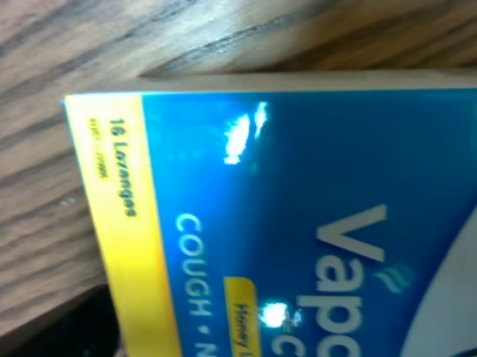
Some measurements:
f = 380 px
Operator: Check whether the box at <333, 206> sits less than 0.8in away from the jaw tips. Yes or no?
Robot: no
